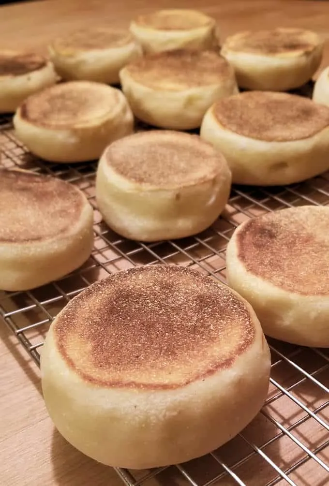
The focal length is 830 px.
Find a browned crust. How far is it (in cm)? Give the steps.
Pixel: (153, 329)
Endpoints: (54, 336), (252, 322)
Span in pixels = √((252 − 54)² + (336 − 322)²) = 198 px
Real span ≈ 7.8 cm
Distance from the camera = focal length × real span / span in pixels = 830 × 7.8 / 198 = 32.7 cm
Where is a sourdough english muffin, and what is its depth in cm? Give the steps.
Pixel: (153, 366)
Endpoints: (42, 390), (266, 343)
Span in pixels = √((266 − 42)² + (390 − 343)²) = 229 px
Real span ≈ 8.6 cm
Distance from the camera = focal length × real span / span in pixels = 830 × 8.6 / 229 = 31.2 cm
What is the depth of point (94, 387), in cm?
30.5
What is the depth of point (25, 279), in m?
0.390
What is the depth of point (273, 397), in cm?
34.4
